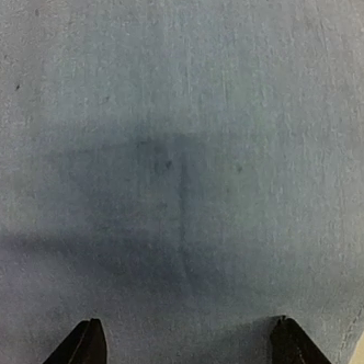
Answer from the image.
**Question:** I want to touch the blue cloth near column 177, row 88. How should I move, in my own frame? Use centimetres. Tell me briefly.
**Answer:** You'd move 0cm left, 6cm up and 3cm forward.

